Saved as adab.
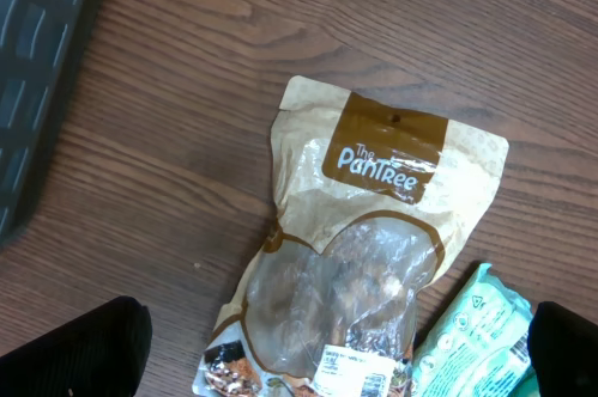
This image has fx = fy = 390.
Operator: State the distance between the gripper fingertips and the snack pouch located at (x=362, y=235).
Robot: 15.3 centimeters
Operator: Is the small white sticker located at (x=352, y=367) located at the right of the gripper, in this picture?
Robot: yes
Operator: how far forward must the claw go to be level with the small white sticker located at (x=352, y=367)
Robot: 10.0 centimeters
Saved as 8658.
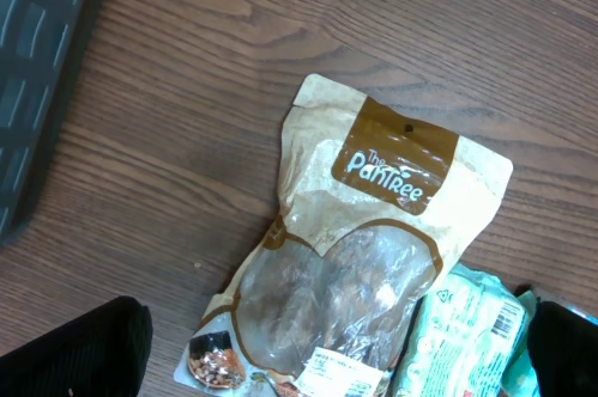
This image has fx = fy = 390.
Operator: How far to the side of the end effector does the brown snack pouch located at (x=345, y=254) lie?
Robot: 0.8 centimeters to the right
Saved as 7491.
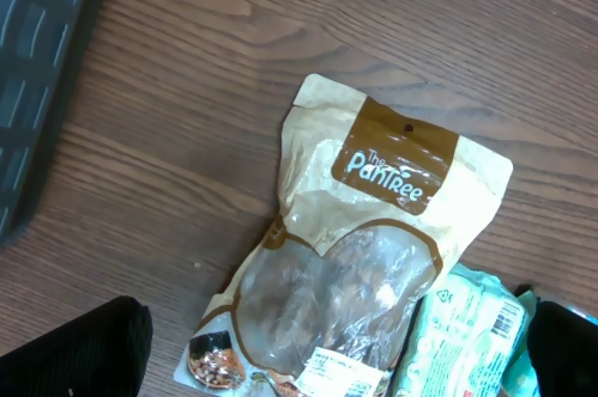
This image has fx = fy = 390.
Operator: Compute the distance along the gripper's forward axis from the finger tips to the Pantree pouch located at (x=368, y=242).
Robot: 13.4 centimeters
